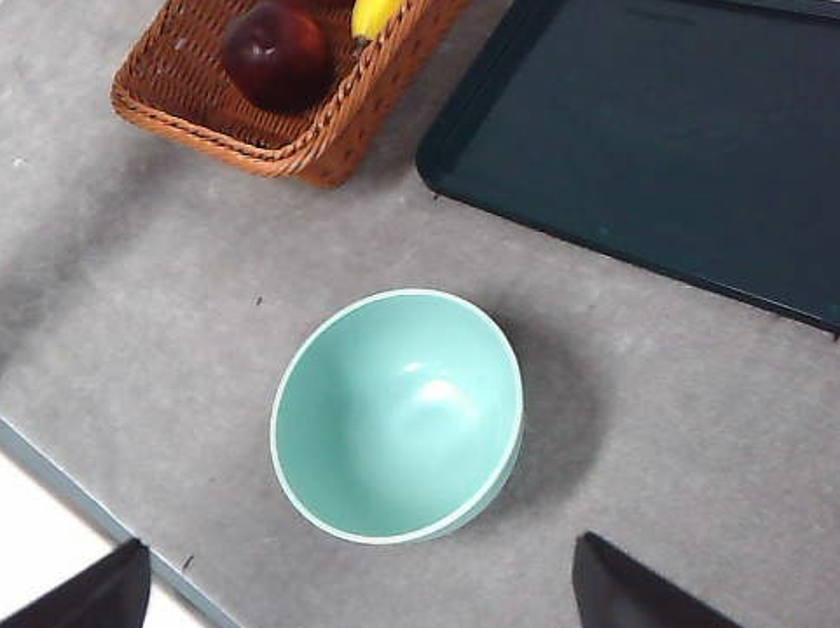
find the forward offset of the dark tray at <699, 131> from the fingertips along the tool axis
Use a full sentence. In the gripper's forward direction, the gap from the tips to the dark tray at <699, 131> measures 30.9 centimetres.
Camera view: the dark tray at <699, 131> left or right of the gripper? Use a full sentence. The dark tray at <699, 131> lies to the gripper's right.
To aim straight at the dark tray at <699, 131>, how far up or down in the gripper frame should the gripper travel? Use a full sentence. In the eye-in-hand camera, the up/down gap between the gripper's aim and the dark tray at <699, 131> is 4.1 centimetres up.
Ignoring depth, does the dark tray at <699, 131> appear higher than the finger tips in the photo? Yes.
